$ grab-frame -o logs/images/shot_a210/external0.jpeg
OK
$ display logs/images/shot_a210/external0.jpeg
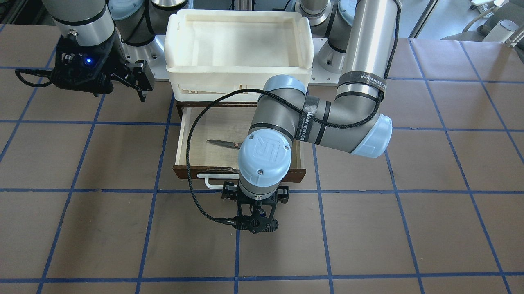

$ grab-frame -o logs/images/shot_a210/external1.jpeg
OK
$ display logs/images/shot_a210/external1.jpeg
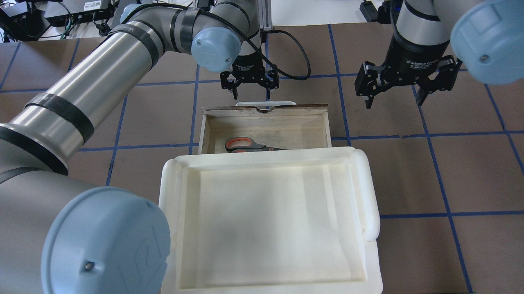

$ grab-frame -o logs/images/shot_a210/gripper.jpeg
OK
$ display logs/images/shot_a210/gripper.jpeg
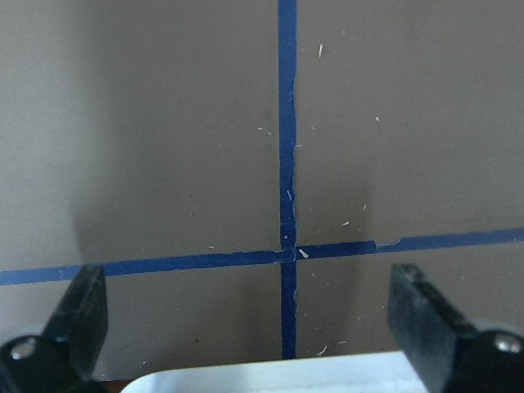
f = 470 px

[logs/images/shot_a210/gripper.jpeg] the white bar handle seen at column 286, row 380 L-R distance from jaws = 12 mm right
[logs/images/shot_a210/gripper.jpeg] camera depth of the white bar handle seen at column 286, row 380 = 146 mm
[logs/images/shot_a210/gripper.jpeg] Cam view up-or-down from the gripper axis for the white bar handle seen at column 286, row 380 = down
